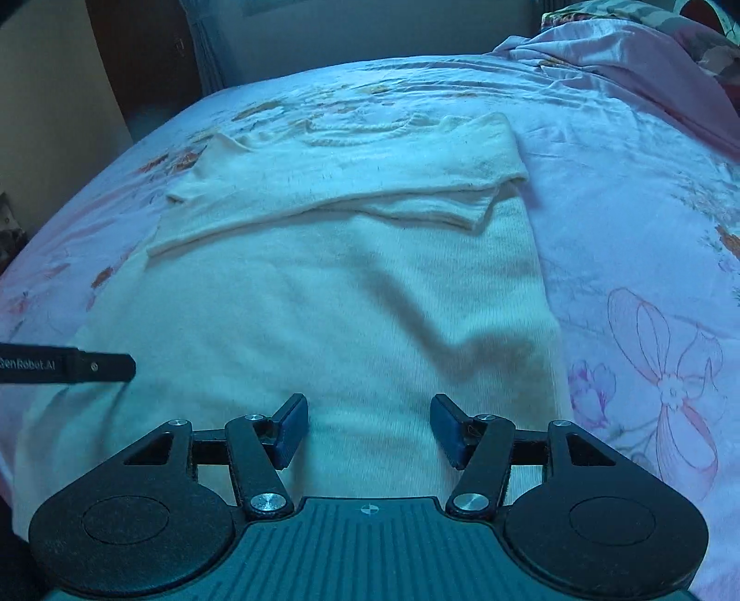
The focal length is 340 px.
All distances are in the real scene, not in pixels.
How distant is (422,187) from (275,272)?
0.439 ft

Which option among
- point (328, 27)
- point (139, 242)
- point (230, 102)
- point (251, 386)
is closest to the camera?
point (251, 386)

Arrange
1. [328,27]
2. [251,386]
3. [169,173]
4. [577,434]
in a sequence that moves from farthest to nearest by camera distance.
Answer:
1. [328,27]
2. [169,173]
3. [251,386]
4. [577,434]

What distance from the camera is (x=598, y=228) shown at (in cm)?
21.4

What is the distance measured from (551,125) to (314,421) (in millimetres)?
442

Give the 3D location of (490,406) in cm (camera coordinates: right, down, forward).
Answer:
(5.4, 3.9, 14.5)

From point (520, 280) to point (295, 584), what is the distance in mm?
193

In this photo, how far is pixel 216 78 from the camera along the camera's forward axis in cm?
149.2

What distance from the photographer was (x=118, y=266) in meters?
0.294

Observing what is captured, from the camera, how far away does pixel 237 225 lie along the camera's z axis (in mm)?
276

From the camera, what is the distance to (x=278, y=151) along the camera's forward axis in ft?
1.258

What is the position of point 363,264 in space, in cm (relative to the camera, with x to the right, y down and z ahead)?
(-0.4, -3.6, 22.3)

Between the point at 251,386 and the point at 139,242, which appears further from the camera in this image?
the point at 139,242

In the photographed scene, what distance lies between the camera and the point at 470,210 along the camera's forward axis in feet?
0.802

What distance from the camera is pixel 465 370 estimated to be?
0.160 meters

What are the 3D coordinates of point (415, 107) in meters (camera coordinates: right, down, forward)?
(0.068, -0.318, 0.445)

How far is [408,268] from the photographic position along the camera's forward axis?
0.213 metres

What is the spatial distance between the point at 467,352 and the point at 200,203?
303 millimetres

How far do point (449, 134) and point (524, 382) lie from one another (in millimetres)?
308

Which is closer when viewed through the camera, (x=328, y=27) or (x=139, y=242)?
(x=139, y=242)

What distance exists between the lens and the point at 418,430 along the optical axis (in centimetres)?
14.7

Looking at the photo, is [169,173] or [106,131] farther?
[106,131]

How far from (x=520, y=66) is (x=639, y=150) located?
1.920 ft
